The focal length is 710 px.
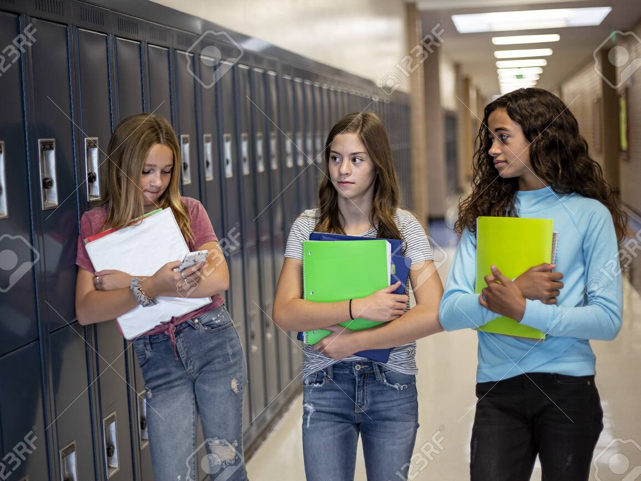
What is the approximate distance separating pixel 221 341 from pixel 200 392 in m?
0.16

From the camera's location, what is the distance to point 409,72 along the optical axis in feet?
37.1

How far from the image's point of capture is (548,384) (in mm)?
1745

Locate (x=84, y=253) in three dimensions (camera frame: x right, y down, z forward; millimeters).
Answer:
(-684, 38, 2064)

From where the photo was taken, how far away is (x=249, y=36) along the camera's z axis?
151 inches

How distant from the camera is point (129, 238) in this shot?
201 cm

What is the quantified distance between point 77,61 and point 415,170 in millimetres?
9745

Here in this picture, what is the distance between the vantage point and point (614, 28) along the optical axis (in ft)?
43.4

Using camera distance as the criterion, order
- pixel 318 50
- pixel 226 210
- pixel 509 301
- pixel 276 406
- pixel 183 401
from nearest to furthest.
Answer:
pixel 509 301 → pixel 183 401 → pixel 226 210 → pixel 276 406 → pixel 318 50

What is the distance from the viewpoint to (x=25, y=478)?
6.30ft

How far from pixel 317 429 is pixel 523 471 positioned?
0.53 metres

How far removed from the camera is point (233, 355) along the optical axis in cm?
214

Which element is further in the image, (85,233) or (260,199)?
(260,199)

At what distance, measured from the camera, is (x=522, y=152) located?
182 cm

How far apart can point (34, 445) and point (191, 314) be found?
555 mm

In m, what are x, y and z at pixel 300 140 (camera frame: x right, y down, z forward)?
(-0.14, -0.68, 4.87)

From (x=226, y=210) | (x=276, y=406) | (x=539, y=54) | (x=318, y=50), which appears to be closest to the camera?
(x=226, y=210)

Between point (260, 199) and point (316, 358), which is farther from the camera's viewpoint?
point (260, 199)

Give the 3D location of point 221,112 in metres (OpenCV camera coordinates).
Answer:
(-0.48, -0.62, 3.47)

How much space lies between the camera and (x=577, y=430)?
68.0 inches

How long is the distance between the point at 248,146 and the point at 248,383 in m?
1.27

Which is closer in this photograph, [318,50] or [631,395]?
[631,395]

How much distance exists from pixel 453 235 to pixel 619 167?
578 centimetres
